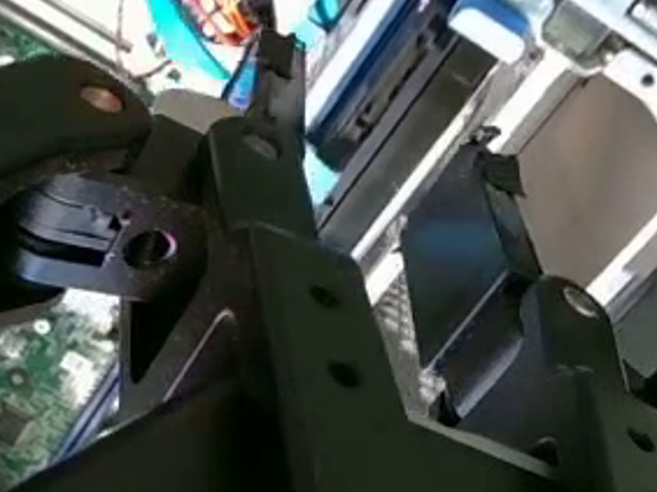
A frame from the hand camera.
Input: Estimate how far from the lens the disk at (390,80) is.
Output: 21.2 cm.
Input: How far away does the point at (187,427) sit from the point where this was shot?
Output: 7.7 cm.
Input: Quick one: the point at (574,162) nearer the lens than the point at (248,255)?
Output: No.
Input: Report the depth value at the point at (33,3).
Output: 35.6 cm.
